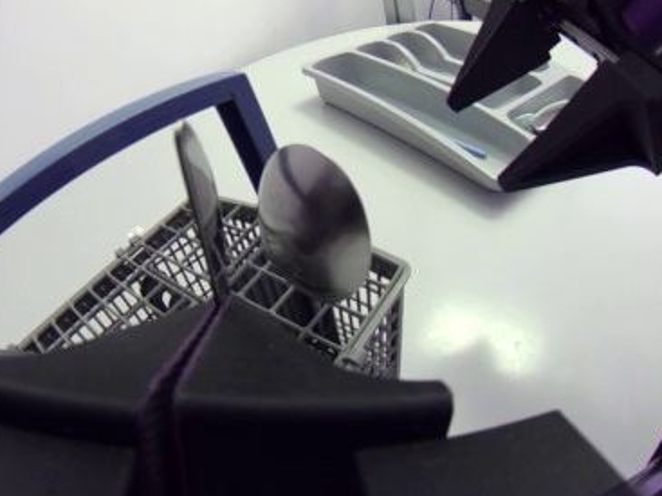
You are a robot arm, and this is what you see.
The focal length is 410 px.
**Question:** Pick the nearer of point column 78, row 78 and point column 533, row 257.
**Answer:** point column 533, row 257

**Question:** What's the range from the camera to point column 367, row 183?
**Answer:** 42.8 centimeters

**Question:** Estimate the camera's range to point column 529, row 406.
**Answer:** 23.6 centimeters

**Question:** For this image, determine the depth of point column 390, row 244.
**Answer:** 36.1 centimeters

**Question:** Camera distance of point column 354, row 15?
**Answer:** 106.7 centimeters

